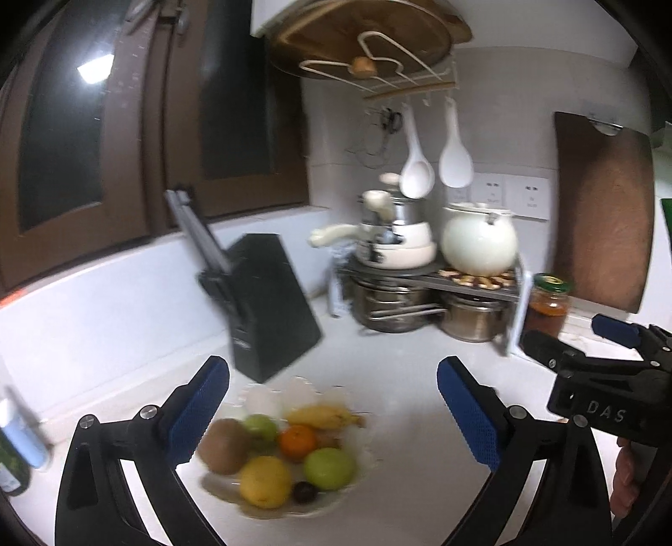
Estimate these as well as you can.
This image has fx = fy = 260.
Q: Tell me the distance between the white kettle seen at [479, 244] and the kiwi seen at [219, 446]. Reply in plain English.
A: Around 47.5 cm, point to point.
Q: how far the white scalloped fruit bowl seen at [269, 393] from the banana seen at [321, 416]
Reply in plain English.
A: Best guess: 7.9 cm.
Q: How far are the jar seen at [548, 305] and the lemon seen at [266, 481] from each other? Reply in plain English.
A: About 48.2 cm apart.
